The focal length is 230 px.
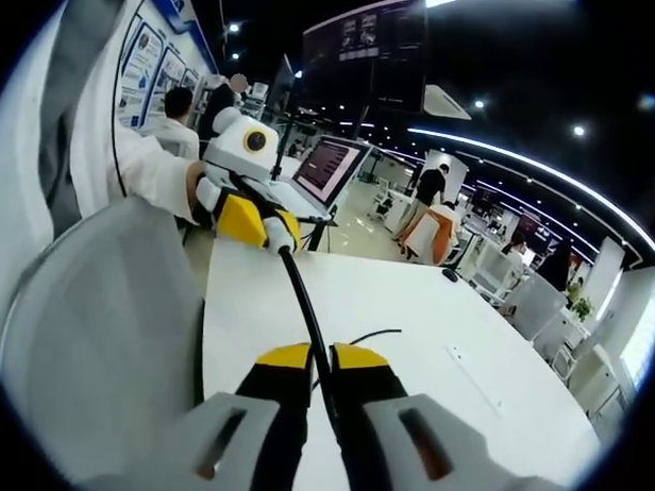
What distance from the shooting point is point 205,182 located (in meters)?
0.170

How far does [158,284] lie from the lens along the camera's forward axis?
0.257 meters

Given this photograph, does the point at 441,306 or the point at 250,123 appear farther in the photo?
the point at 441,306

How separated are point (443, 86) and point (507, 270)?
241.6cm

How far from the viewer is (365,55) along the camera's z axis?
18.03 inches

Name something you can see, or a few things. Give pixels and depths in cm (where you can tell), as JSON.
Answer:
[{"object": "gland", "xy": [280, 242], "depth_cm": 14.4}, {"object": "cable", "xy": [302, 297]}]

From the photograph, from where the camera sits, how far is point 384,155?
5.045 metres

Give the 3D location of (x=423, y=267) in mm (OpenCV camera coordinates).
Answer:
(462, 105, 1003)

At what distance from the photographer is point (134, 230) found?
0.212m

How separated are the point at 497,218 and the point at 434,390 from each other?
593.8 cm

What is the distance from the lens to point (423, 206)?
3.161 m

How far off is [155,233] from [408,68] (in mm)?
616

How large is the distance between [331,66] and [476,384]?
1039 millimetres

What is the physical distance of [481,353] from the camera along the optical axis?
507mm

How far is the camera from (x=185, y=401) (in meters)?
0.212

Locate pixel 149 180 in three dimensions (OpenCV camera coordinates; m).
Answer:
(-0.233, -0.085, 0.215)

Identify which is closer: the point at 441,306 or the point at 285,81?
the point at 441,306

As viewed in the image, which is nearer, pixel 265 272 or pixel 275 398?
pixel 275 398
